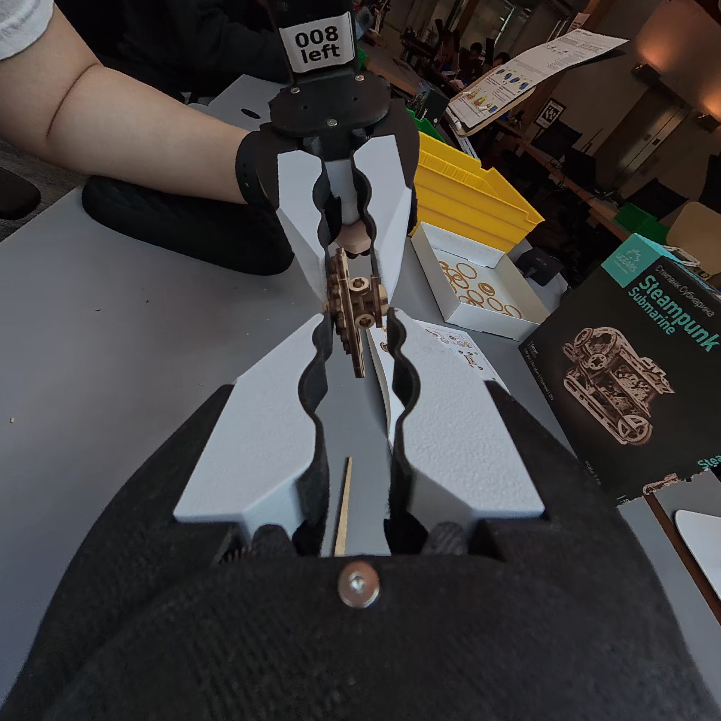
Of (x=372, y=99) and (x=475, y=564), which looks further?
(x=372, y=99)

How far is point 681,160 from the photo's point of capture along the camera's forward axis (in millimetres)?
4610

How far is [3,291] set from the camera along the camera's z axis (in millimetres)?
221

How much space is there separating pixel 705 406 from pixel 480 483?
30.3 cm

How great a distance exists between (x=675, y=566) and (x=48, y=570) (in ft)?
1.45

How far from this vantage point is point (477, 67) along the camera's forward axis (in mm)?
4317

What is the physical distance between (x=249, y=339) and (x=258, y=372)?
187mm

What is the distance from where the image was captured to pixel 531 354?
421 mm

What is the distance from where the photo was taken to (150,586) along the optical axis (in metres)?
0.06

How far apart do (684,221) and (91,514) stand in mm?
2475

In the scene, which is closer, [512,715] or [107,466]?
[512,715]

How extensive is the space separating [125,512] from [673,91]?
23.258 ft

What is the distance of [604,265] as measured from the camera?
1.137 ft

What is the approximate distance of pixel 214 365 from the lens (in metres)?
0.25

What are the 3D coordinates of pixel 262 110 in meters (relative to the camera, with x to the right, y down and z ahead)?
(-0.194, -0.497, 0.661)

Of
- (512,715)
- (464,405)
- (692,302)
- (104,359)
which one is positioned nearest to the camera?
(512,715)

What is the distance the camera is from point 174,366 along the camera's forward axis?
23.5cm

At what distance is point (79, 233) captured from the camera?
0.901 feet

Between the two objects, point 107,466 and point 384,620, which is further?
point 107,466

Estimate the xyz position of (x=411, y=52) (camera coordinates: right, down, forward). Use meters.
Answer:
(0.720, -4.326, 4.606)

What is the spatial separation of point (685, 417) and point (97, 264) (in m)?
0.47

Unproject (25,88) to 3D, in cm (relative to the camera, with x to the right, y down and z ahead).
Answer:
(-25.8, -21.1, 26.0)

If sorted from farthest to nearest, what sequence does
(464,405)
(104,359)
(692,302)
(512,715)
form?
1. (692,302)
2. (104,359)
3. (464,405)
4. (512,715)
